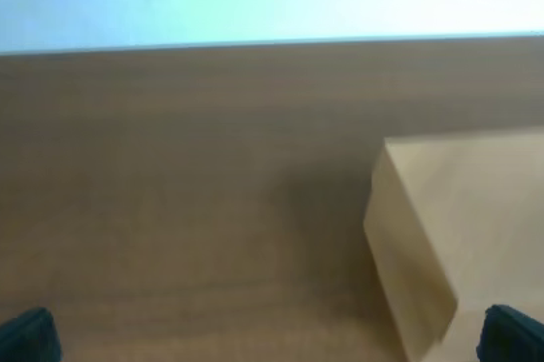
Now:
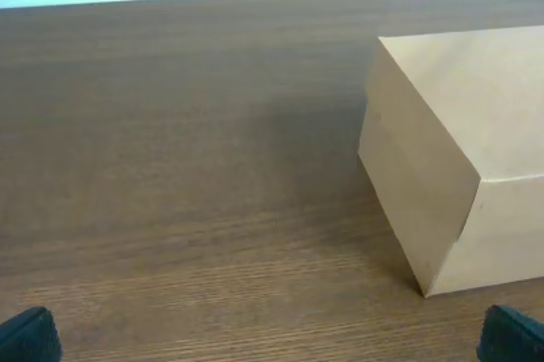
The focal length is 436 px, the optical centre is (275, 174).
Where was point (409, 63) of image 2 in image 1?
[410, 175]
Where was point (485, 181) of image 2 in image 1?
[462, 306]
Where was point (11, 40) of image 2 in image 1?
[49, 88]
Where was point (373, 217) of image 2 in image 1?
[372, 292]
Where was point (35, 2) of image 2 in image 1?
[69, 46]
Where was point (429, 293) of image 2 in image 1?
out of view
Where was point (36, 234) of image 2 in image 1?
[80, 296]
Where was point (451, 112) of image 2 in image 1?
[441, 233]
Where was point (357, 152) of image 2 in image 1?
[362, 225]
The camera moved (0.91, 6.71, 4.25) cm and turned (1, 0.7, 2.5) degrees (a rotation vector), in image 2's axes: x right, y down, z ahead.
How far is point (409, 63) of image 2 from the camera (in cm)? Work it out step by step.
In image 1: (410, 175)
Lens distortion: small
Corrected for the turn = (410, 175) rotated by (-1, -0.7, -2.5) degrees = (404, 177)
Disparity in y = 177 - 63 = 114 px
Pixels from centre = 177 - 174 = 3 px
Depth = (focal length · move down - pixels from centre · move ahead) / disparity = (436 · 6.71 - 3 · 4.25) / 114 = (2925.56 - 12.75) / 114 = 2912.81 / 114 = 25.6 cm
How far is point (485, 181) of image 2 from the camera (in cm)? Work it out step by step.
In image 1: (462, 306)
Lens distortion: small
Corrected for the turn = (462, 306) rotated by (-1, -0.7, -2.5) degrees = (462, 305)
Disparity in y = 305 - 181 = 124 px
Pixels from centre = 305 - 174 = 131 px
Depth = (focal length · move down - pixels from centre · move ahead) / disparity = (436 · 6.71 - 131 · 4.25) / 124 = (2925.56 - 556.75) / 124 = 2368.81 / 124 = 19.1 cm
